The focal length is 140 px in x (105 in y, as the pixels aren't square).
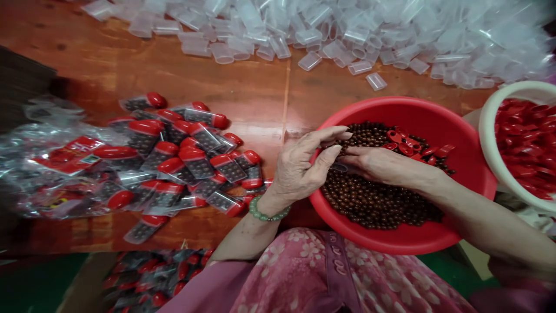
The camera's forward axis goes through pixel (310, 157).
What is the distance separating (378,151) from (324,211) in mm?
140

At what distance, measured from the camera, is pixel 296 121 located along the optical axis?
32.7cm

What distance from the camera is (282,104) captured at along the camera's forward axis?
32.8 cm

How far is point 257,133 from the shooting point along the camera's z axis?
313 mm

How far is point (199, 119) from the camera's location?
287 mm

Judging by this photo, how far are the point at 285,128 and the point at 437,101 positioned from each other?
42.3 centimetres

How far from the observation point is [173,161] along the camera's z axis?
0.778 feet

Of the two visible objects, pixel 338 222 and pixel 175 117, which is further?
pixel 175 117

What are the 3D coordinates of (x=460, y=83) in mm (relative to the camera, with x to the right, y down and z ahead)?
(416, -274, 389)

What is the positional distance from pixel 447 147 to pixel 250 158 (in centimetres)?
38.7

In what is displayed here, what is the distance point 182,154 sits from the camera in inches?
9.31

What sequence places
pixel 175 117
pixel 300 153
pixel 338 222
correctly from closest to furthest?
1. pixel 300 153
2. pixel 338 222
3. pixel 175 117

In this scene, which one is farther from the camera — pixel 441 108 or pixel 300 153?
pixel 441 108

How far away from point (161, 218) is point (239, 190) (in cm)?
14.8

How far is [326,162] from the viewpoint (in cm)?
15.6

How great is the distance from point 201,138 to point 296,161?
0.23 meters

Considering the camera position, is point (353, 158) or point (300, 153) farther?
point (353, 158)

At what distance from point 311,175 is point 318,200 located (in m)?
0.08

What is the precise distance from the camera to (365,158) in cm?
20.7

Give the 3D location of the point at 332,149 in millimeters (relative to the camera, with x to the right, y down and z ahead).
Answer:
(24, -12, 157)

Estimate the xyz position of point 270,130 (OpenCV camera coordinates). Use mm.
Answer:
(-89, -83, 315)

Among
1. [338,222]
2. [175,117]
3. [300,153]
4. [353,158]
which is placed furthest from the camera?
[175,117]

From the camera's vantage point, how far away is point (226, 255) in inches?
8.26
